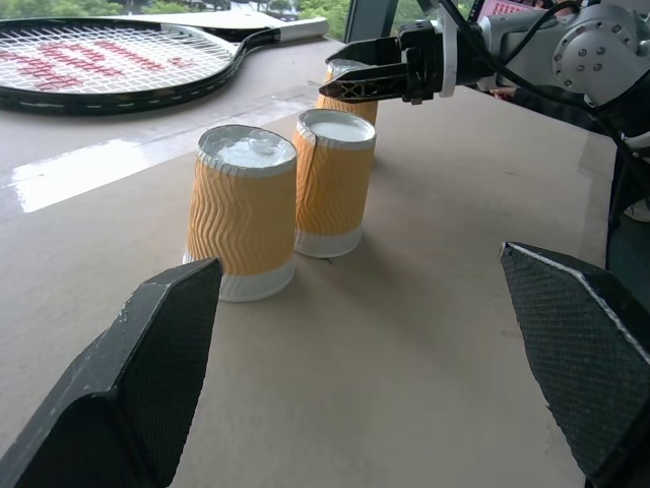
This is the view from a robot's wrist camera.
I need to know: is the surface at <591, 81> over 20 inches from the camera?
No.
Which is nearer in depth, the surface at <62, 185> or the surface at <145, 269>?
surface at <145, 269>
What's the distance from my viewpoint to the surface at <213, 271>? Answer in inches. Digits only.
3.7
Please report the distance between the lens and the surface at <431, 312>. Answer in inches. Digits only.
10.2
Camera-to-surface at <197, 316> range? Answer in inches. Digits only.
3.3
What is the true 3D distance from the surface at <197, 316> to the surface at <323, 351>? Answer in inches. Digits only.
5.7
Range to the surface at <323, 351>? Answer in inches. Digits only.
8.7
